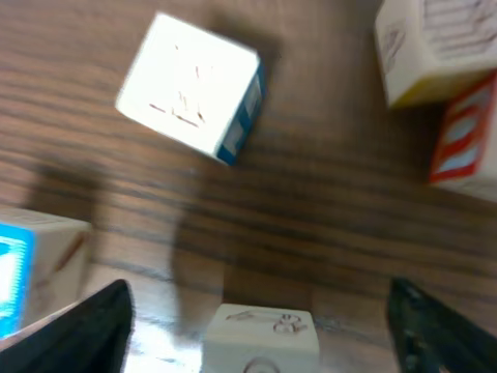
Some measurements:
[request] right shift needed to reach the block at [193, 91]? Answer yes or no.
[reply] No
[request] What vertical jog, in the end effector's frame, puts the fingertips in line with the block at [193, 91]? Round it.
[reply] Move the gripper 0.06 m up.
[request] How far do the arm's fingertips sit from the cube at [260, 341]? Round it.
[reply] Something like 0.01 m.
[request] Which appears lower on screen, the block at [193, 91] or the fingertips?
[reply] The fingertips are lower in the 2D image.
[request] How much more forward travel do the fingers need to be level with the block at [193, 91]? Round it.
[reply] 0.02 m forward.
